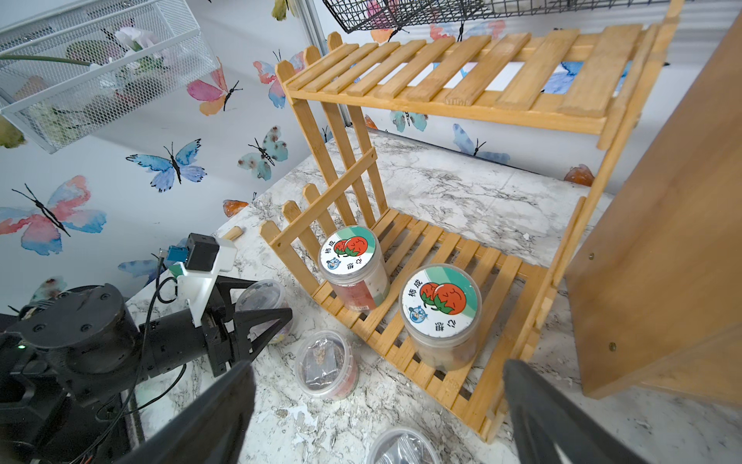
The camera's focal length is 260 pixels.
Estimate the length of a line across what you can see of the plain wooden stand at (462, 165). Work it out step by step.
Actual size ≈ 29.1 cm
Edges: (282, 85), (587, 222)
Size in the image = √((587 - 282)² + (222 - 85)²) = 334 px
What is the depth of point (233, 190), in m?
0.70
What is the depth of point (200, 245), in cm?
26.8
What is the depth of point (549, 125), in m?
0.14
